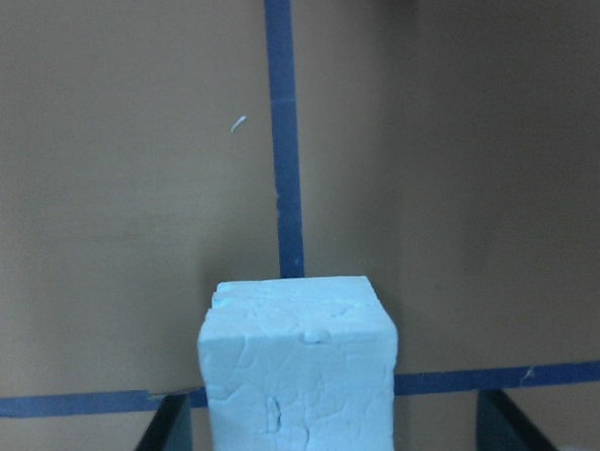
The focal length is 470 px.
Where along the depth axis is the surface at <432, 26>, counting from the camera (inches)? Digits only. 7.0
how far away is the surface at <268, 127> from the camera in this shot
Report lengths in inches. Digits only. 7.2
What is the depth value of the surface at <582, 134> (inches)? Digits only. 7.4
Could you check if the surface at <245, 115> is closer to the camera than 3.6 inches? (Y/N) N
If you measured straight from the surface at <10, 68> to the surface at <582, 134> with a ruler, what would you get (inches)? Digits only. 8.7
